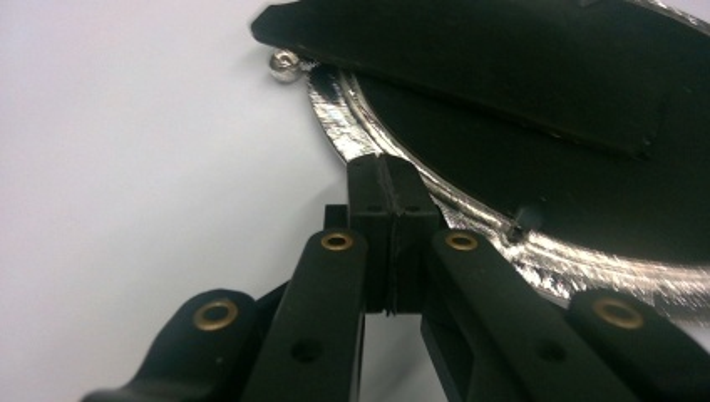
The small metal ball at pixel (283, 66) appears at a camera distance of 0.15 metres.
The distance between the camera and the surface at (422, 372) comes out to 0.11 metres.
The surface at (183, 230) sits 0.13 metres from the camera.
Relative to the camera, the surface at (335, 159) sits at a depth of 0.14 metres.
